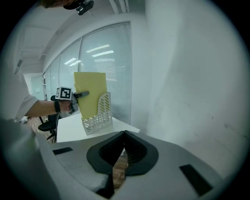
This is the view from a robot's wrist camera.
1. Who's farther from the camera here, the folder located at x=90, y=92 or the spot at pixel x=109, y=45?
the spot at pixel x=109, y=45
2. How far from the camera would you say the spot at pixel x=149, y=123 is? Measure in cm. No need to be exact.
81 centimetres
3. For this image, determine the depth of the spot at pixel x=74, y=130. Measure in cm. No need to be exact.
42 centimetres
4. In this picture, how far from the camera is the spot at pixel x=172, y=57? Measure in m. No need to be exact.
0.28 metres
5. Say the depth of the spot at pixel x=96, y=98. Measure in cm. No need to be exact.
42 centimetres
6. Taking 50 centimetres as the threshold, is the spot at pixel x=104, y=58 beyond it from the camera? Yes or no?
yes
